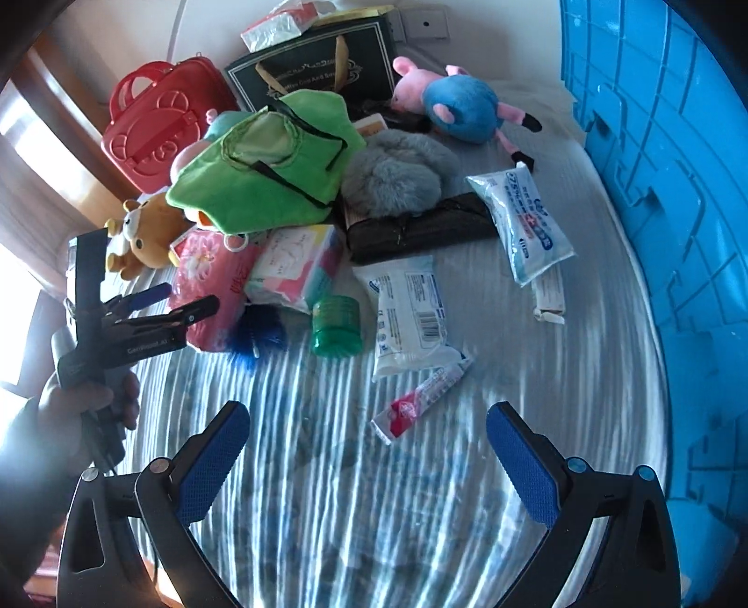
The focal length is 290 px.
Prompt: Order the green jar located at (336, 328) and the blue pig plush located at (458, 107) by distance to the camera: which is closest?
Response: The green jar.

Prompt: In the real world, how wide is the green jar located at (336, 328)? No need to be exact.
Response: Around 33mm.

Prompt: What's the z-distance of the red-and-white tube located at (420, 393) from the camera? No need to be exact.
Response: Around 185mm.

